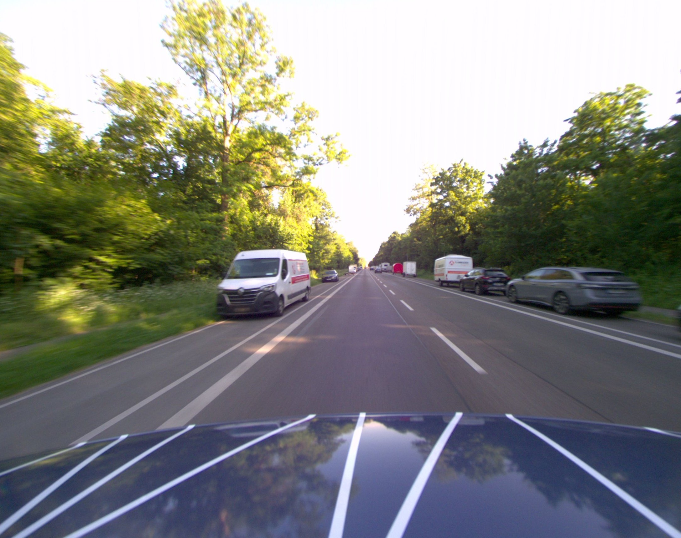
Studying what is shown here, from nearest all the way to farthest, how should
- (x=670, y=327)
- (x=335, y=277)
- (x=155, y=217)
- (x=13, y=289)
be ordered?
(x=670, y=327), (x=13, y=289), (x=155, y=217), (x=335, y=277)

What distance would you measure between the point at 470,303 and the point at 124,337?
472 inches

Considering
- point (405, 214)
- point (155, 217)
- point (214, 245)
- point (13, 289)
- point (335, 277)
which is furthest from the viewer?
point (405, 214)

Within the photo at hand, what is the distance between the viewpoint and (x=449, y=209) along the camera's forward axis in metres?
47.4

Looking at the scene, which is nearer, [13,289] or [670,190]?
[13,289]

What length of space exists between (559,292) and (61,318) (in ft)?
52.2

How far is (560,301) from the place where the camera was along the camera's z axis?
27.9 feet

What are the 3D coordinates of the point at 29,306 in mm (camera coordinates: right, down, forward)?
(-9240, 1136, 9382)

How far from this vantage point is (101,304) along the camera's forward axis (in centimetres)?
1123

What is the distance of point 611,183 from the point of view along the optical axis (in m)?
13.2

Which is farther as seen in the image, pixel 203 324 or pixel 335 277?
pixel 335 277

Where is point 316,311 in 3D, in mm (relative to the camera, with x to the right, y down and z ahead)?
(-851, 1670, 11222)

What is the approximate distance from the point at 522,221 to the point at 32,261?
25.7 metres

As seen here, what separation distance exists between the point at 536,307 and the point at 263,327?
34.2 feet

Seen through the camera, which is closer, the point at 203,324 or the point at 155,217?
the point at 203,324

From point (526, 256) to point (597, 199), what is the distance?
8721 millimetres

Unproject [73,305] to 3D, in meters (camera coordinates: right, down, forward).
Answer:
(-8.87, 1.24, 10.37)

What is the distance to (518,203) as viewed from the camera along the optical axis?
2168cm

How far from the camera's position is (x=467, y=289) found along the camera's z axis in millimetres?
16470

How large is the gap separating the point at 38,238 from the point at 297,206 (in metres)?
37.9

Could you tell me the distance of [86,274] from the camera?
12.0 meters

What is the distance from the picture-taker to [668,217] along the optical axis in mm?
13335

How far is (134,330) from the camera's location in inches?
306
